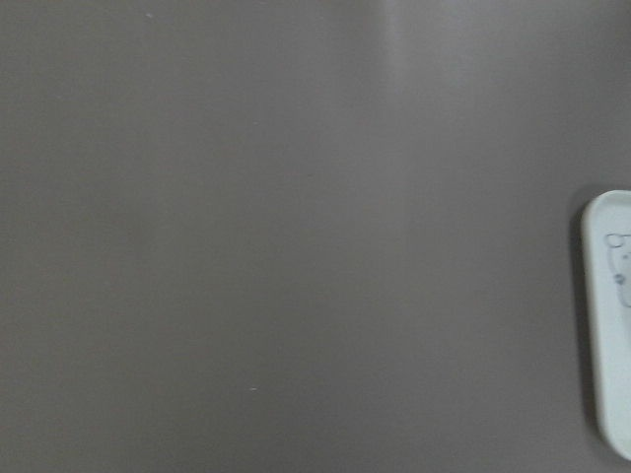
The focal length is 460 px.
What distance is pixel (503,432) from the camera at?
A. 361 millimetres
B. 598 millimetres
A
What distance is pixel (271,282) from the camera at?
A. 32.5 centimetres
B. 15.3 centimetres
A
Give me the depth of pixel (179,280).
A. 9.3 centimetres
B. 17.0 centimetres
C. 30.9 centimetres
C
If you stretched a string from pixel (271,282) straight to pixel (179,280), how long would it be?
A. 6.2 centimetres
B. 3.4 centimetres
A
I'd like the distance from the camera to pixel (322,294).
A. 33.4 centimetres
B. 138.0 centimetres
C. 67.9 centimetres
A
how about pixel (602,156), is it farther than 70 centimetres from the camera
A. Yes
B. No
B
